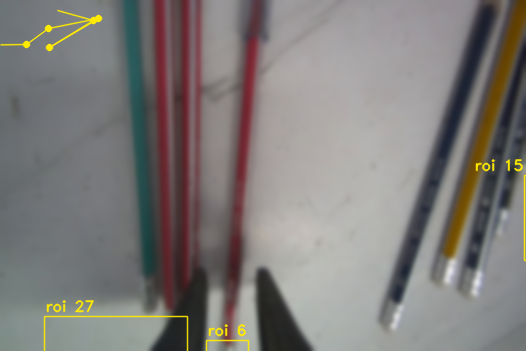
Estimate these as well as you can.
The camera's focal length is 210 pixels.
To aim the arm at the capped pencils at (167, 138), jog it 3 cm left and 6 cm up.
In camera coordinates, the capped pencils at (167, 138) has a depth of 9 cm.
